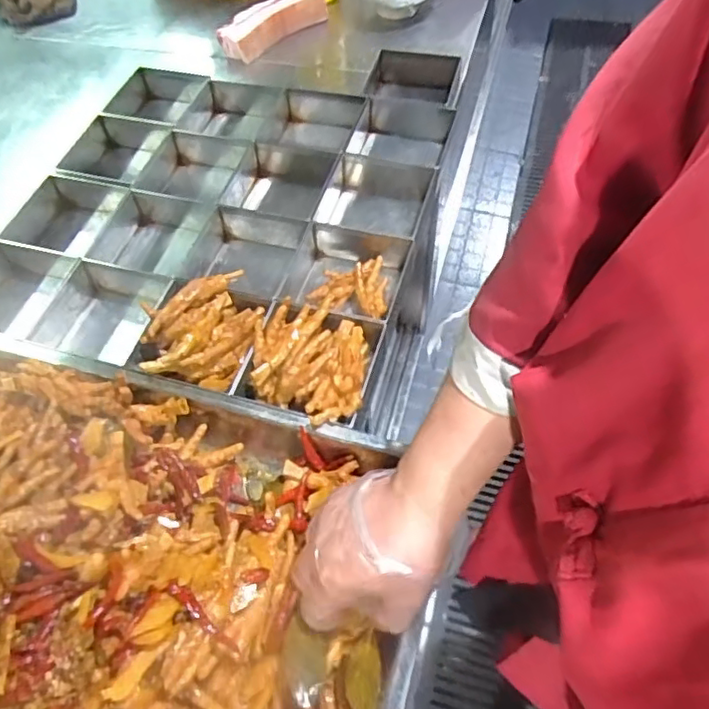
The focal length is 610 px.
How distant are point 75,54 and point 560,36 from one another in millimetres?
2127

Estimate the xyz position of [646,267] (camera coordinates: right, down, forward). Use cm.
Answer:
(13.0, -3.9, 28.0)

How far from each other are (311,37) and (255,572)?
36.86 inches

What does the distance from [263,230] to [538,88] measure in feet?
7.039

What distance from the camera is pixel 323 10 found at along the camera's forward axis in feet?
3.511

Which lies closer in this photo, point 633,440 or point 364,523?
point 633,440

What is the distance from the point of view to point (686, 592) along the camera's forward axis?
23.7 cm

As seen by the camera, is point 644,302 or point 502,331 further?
point 502,331

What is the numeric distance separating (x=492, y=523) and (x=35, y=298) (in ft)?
2.082

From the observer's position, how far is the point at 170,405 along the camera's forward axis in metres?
0.574

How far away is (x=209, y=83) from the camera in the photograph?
89.8 centimetres

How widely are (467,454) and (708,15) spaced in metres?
0.258

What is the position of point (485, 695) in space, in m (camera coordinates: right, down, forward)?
(0.251, 0.659, 1.208)

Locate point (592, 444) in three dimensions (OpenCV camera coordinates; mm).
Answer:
(115, 44, 304)

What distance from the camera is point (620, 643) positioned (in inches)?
10.04

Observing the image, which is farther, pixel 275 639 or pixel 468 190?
pixel 468 190

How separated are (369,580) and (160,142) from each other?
2.366ft

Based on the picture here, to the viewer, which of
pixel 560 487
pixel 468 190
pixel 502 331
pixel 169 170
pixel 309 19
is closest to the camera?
pixel 560 487

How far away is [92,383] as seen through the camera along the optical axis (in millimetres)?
592

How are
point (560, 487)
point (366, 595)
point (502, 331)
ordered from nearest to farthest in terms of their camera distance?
1. point (560, 487)
2. point (502, 331)
3. point (366, 595)

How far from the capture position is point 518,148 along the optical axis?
7.654ft

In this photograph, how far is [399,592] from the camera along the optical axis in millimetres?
418

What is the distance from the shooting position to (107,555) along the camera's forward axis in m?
0.440
